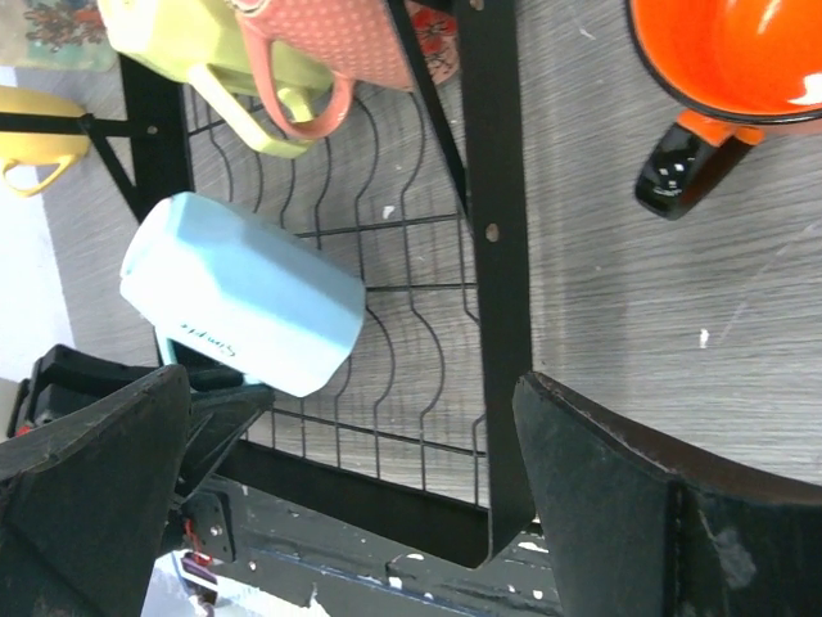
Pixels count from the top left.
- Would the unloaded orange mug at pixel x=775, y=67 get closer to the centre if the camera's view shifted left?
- no
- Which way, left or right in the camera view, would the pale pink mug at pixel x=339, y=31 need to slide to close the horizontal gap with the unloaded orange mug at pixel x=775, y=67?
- right
